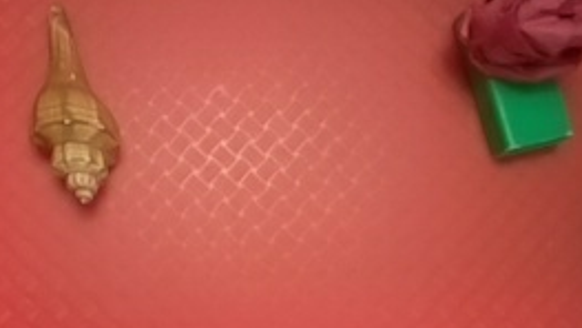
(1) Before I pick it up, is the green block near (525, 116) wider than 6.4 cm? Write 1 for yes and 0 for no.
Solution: 0
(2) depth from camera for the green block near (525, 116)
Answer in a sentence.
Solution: The camera sees the green block near (525, 116) at a depth of 11 in.
